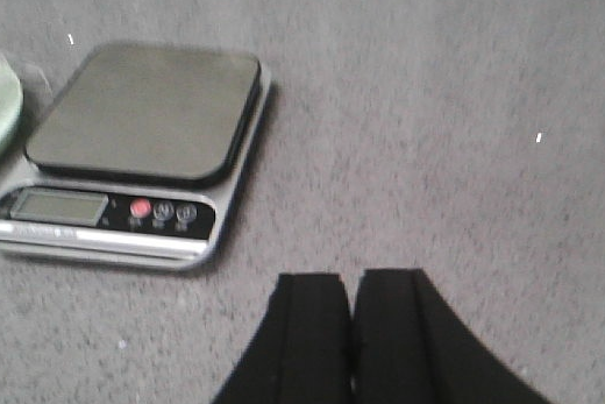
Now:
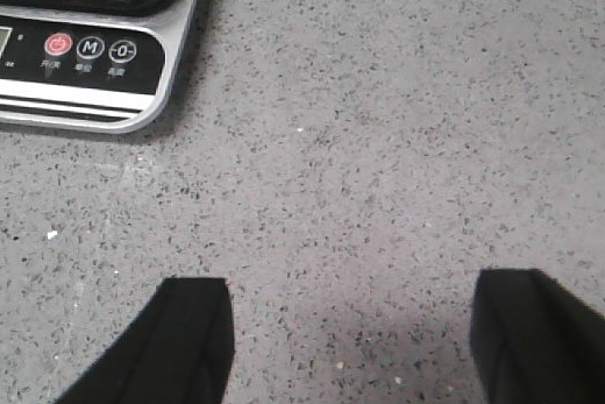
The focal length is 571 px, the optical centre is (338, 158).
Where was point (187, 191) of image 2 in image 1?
[225, 313]
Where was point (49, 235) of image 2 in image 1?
[120, 345]
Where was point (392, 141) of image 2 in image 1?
hidden
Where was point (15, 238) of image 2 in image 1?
[94, 347]
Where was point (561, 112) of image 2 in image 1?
[500, 260]
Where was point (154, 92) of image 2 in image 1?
[207, 241]
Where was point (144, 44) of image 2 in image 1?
[202, 209]
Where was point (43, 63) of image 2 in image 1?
[130, 222]
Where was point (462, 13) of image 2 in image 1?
[426, 191]
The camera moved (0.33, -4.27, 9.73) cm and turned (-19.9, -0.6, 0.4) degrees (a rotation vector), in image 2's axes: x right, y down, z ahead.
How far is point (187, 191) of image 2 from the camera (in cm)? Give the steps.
In image 1: (225, 313)
Lens distortion: small
Corrected for the turn = (225, 313) rotated by (19.9, 0.6, -0.4) degrees = (235, 112)
Shift in y = 112 - 191 = -79 px
Pixels from centre = 112 - 158 = -46 px
Depth = (focal length * move down - pixels from centre * move ahead) / shift = (571 * (-4.27) - (-46) * 9.73) / (-79) = (-2438.17 - (-447.58)) / (-79) = -1990.59 / (-79) = 25.2 cm
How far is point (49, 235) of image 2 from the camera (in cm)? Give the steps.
In image 1: (120, 345)
Lens distortion: small
Corrected for the turn = (120, 345) rotated by (19.9, 0.6, -0.4) degrees = (138, 141)
Shift in y = 141 - 235 = -94 px
Pixels from centre = 141 - 158 = -17 px
Depth = (focal length * move down - pixels from centre * move ahead) / shift = (571 * (-4.27) - (-17) * 9.73) / (-94) = (-2438.17 - (-165.41)) / (-94) = -2272.76 / (-94) = 24.2 cm
